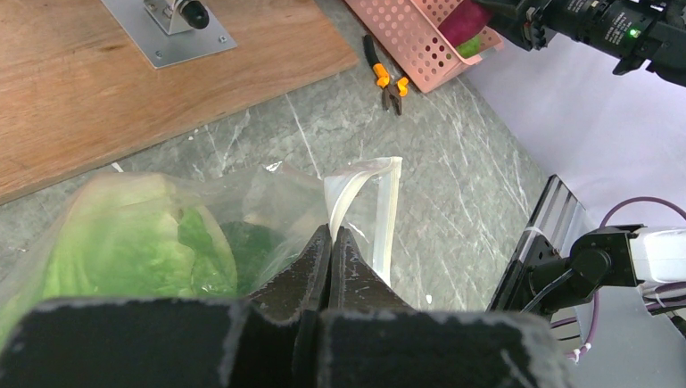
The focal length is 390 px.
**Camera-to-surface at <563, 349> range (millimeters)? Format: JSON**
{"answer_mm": 522}

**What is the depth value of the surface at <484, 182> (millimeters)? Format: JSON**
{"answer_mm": 598}

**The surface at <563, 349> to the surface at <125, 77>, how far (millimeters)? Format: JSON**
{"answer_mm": 618}

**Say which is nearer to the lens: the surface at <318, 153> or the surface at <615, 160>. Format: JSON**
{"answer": "surface at <318, 153>"}

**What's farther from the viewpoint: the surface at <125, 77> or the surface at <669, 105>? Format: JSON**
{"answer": "surface at <669, 105>"}

